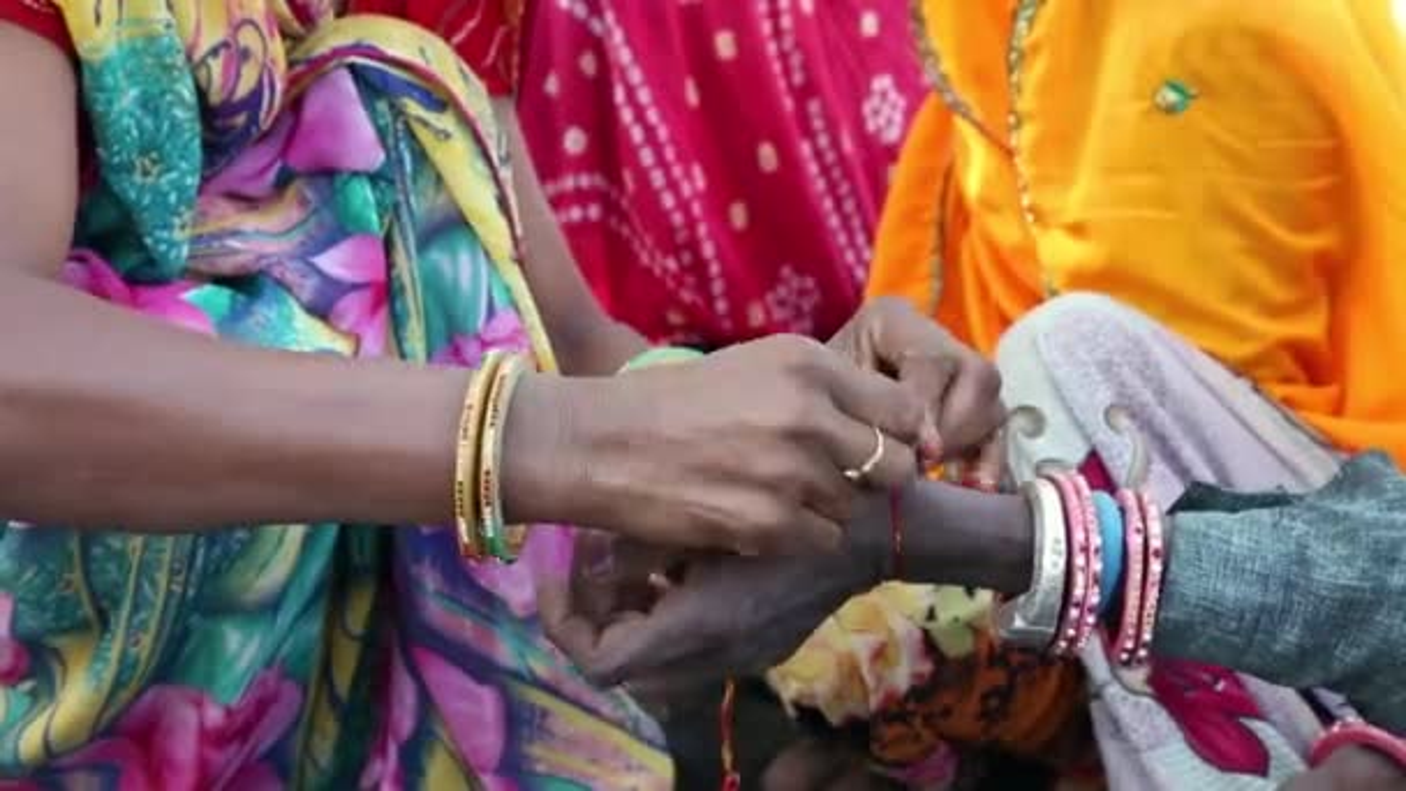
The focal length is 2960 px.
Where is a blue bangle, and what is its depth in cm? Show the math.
Location: (1111, 549)
Edges: (1106, 493), (1111, 607)
Apparent size = √((1111 - 1106)² + (607 - 493)²) = 114 px
True size ≈ 4.1 cm
Depth = focal length × true size / apparent size = 2960 × 4.1 / 114 = 106.5 cm
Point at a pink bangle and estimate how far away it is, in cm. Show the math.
Location: (1074, 570)
Edges: (1069, 655), (1071, 479)
Apparent size = √((1071 - 1069)² + (655 - 479)²) = 176 px
True size ≈ 6.4 cm
Depth = focal length × true size / apparent size = 2960 × 6.4 / 176 = 107.6 cm
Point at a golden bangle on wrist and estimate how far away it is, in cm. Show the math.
Location: (486, 461)
Edges: (479, 558), (491, 352)
Apparent size = √((491 - 479)² + (558 - 352)²) = 206 px
True size ≈ 6.4 cm
Depth = focal length × true size / apparent size = 2960 × 6.4 / 206 = 92.0 cm
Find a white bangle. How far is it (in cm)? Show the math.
Location: (1046, 574)
Edges: (1027, 646), (1053, 484)
Apparent size = √((1053 - 1027)² + (646 - 484)²) = 164 px
True size ≈ 6.0 cm
Depth = focal length × true size / apparent size = 2960 × 6.0 / 164 = 108.3 cm
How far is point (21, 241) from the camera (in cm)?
92.7
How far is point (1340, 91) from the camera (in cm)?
129.9
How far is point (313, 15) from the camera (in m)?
1.118
